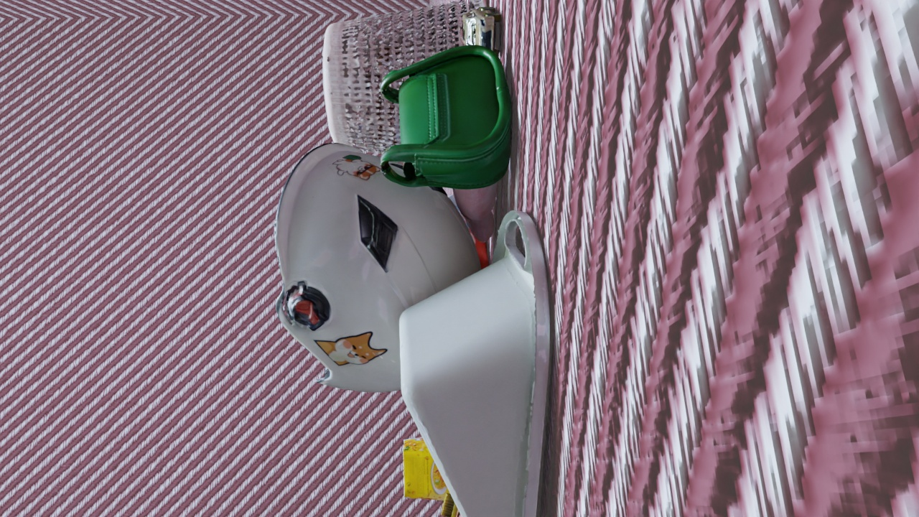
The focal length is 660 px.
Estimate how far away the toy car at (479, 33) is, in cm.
66.5
